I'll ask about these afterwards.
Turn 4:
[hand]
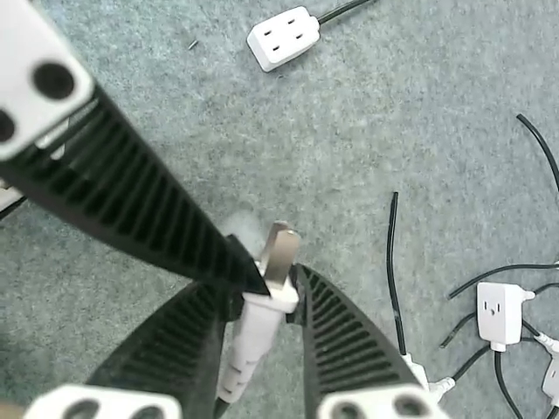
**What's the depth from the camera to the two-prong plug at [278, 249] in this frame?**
approx. 11.7 cm

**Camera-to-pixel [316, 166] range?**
approx. 31.9 cm

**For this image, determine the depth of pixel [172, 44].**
approx. 28.8 cm

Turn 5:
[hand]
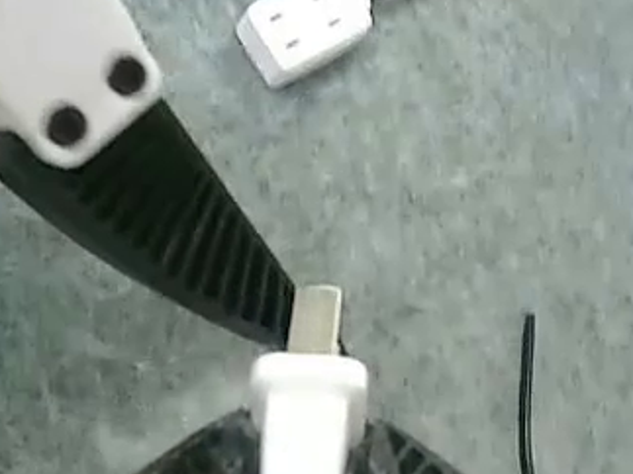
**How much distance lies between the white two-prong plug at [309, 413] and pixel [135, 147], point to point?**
approx. 4.5 cm

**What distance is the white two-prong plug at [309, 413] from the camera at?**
approx. 12.6 cm

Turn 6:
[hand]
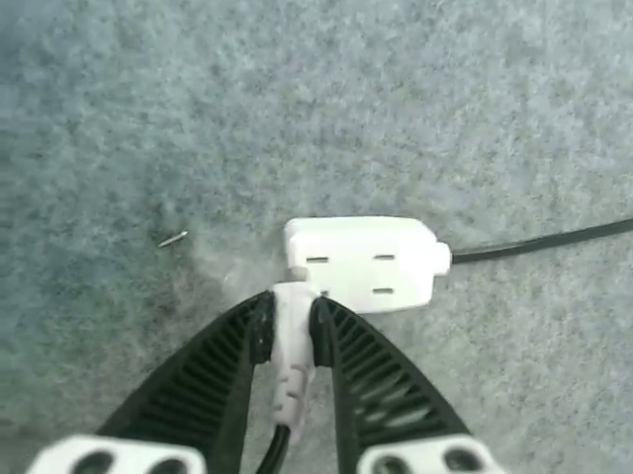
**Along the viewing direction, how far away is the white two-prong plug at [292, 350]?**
approx. 12.5 cm

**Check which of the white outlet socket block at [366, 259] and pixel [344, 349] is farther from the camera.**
the white outlet socket block at [366, 259]

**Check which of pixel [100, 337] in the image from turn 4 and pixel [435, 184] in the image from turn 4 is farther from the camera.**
pixel [435, 184] in the image from turn 4

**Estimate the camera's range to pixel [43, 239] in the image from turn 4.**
approx. 24.6 cm

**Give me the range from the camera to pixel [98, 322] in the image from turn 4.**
approx. 25.2 cm

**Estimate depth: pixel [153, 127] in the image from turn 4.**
approx. 27.7 cm

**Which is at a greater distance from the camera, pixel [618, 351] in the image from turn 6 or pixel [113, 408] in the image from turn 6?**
pixel [618, 351] in the image from turn 6

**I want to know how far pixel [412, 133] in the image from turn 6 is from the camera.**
approx. 16.4 cm

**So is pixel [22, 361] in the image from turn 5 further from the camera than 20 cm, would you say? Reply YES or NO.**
YES

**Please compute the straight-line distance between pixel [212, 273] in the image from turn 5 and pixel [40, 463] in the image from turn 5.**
approx. 19.0 cm

